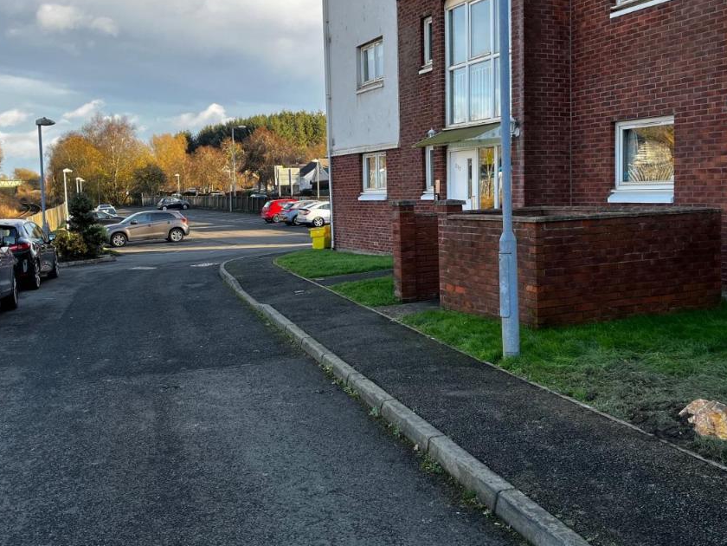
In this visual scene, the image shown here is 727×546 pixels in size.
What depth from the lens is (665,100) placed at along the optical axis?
10.5 metres

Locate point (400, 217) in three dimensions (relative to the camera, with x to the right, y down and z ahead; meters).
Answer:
(0.53, -0.81, 10.74)

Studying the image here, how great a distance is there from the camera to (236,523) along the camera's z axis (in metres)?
4.06

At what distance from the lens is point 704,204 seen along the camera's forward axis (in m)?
9.88

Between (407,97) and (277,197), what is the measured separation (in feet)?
189

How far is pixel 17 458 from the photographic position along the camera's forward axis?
518 centimetres

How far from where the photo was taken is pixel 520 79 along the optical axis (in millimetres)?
12178

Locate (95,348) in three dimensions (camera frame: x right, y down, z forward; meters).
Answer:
(-3.28, 0.92, 9.24)

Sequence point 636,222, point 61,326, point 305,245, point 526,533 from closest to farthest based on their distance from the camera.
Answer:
point 526,533, point 636,222, point 61,326, point 305,245

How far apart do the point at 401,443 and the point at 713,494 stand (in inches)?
81.0

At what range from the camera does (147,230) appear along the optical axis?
37134 millimetres

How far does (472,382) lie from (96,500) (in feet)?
10.4

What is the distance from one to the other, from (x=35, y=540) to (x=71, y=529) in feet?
0.59

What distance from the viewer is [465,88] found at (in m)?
14.3

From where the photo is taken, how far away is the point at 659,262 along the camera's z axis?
844 centimetres

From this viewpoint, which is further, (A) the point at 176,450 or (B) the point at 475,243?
(B) the point at 475,243

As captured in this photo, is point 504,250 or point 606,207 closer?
point 504,250

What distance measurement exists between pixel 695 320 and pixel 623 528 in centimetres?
513

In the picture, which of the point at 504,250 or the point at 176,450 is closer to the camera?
the point at 176,450

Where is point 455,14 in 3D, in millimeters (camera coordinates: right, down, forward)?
(1800, -5043, 14406)

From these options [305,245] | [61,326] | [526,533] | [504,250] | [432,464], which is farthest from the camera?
[305,245]

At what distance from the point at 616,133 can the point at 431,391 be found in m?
7.25

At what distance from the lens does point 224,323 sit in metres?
10.7
